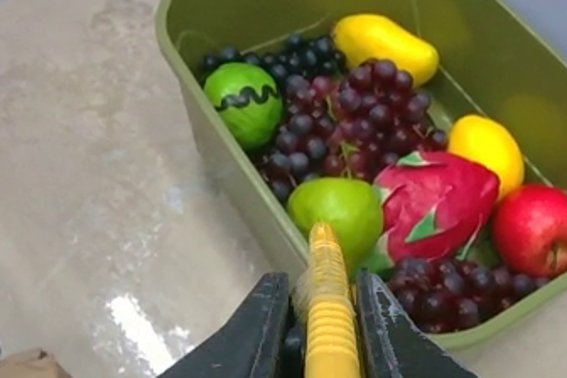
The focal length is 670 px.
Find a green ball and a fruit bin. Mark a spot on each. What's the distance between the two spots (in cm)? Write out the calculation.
Green ball: pixel (242, 91), depth: about 56.7 cm
Fruit bin: pixel (245, 2), depth: about 60.6 cm
Offset in the image plane: about 8.9 cm
Depth offset = 60.6 - 56.7 = 3.9 cm
Distance = sqrt(offset in the image plane^2 + depth offset^2) = sqrt(8.9^2 + 3.9^2) = 9.7 cm
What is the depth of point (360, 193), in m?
0.490
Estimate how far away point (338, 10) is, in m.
0.674
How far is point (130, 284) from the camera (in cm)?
58.1
